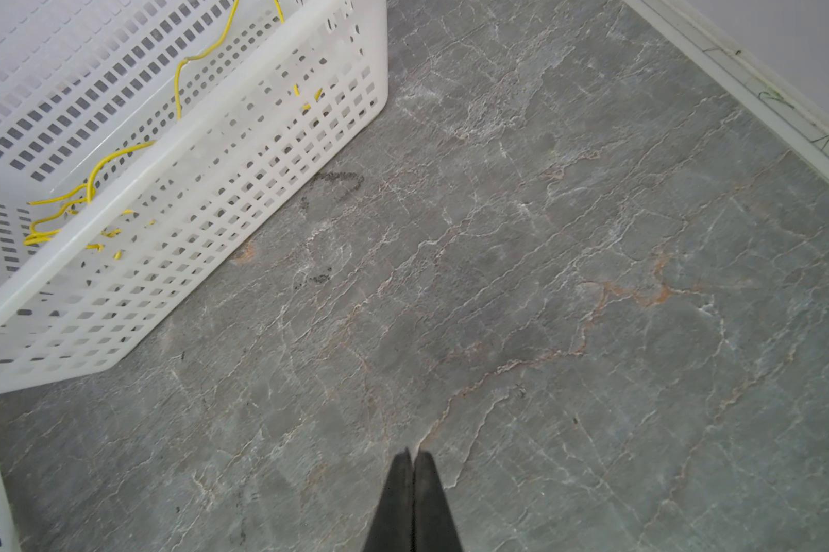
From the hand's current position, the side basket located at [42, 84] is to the left.
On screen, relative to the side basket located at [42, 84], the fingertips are lower.
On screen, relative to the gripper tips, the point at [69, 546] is lower.
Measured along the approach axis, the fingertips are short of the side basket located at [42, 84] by 25.3 centimeters.
